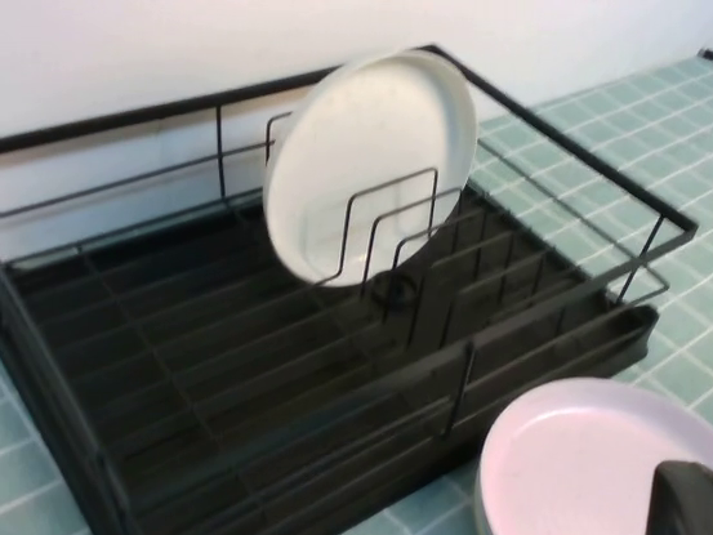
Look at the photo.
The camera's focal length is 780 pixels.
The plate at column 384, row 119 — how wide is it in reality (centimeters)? 18 centimeters or so.
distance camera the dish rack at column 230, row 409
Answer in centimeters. It's roughly 52 centimeters from the lens.
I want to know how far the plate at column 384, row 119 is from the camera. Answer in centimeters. It's about 54 centimeters away.
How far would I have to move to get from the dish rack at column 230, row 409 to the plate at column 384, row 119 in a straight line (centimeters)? 22 centimeters or so.
